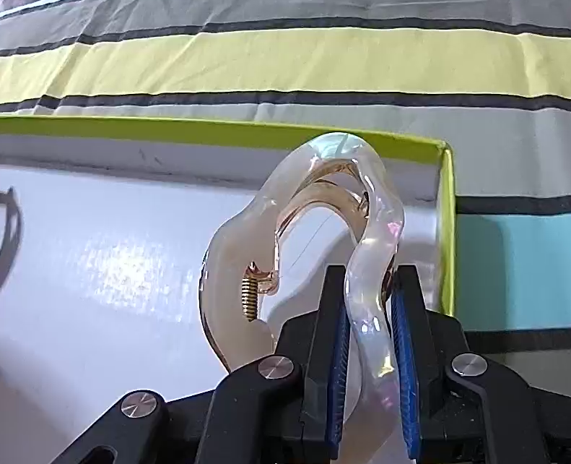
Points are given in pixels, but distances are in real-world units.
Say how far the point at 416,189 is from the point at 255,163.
about 6 cm
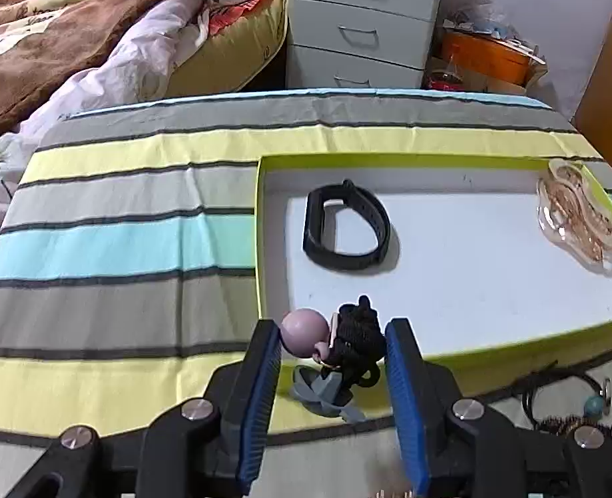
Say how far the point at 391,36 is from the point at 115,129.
about 82 cm
